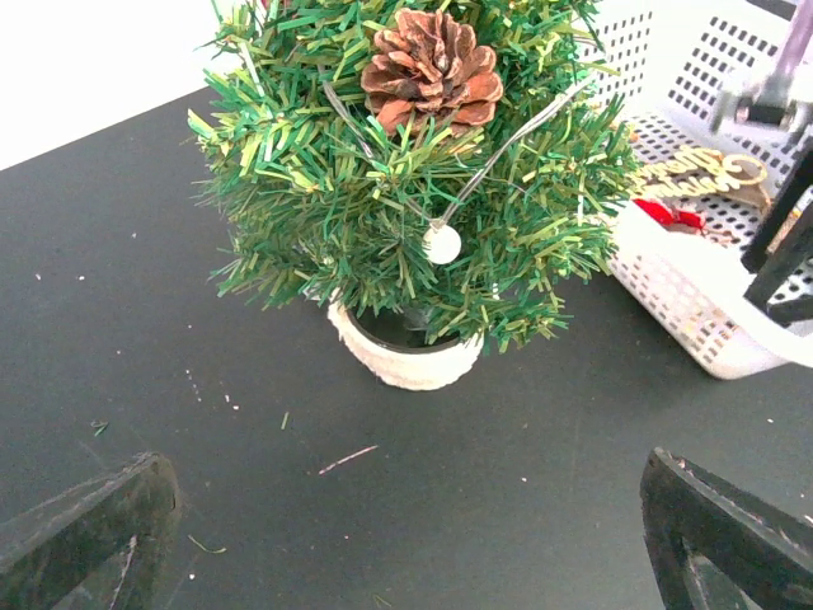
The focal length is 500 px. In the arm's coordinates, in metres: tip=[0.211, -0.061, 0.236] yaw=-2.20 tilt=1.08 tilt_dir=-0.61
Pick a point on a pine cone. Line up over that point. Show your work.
Pine cone: pixel (433, 70)
Going straight down, the gripper lands at: (429, 606)
Error right in the picture ≈ 0.008 m
Error up in the picture ≈ 0.112 m
Picture right, in the arm's axes = (cos(yaw), sin(yaw)) = (cos(-2.20), sin(-2.20)) = (-0.589, -0.808)
Picture up, in the arm's axes = (-sin(yaw), cos(yaw)) = (0.808, -0.589)
Move = error right · picture right + error up · picture up = 0.008 · (-0.589, -0.808) + 0.112 · (0.808, -0.589) = (0.086, -0.072) m
Goal = tip + move = (0.211, -0.061) + (0.086, -0.072) = (0.297, -0.133) m
Distance to move = √(0.086² + (-0.072)²) = 0.112 m
Lined up to begin with (within 0.02 m)? 0.112 ≥ 0.02, so no
